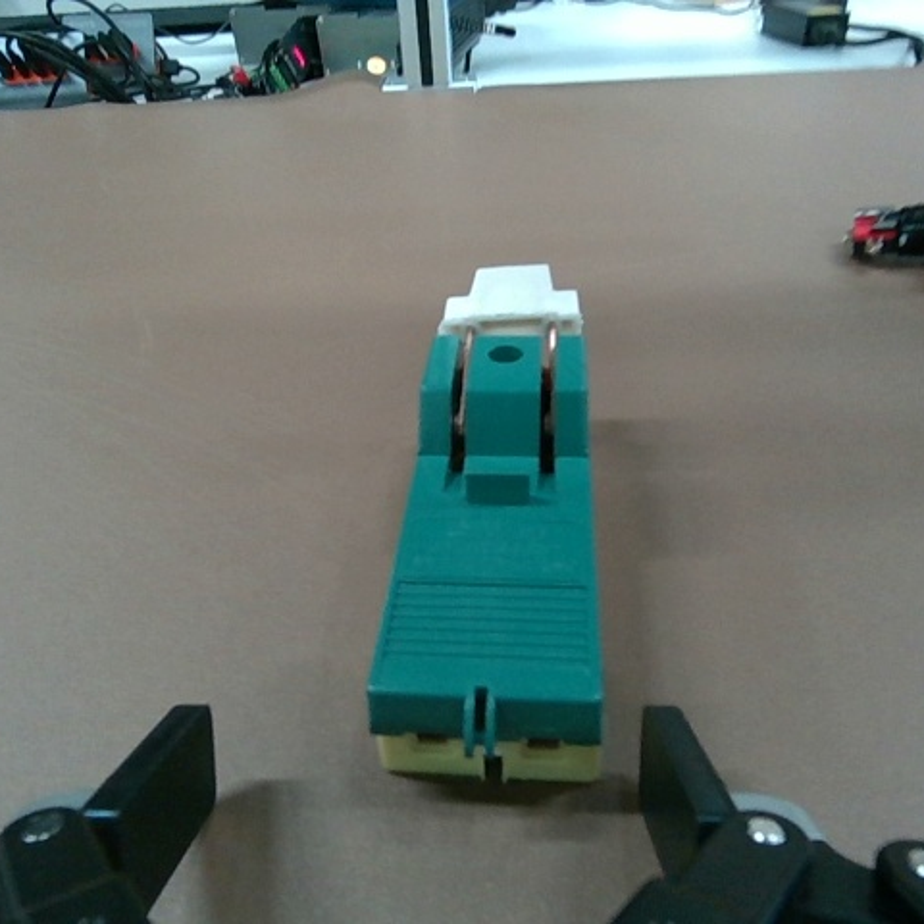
**Question:** Compared to 30 millimetres, is the load switch wider?
**Answer:** Yes

**Question:** What's the depth of the load switch in this frame? Use millimeters. Roughly is fine. Number only.
**Answer:** 158

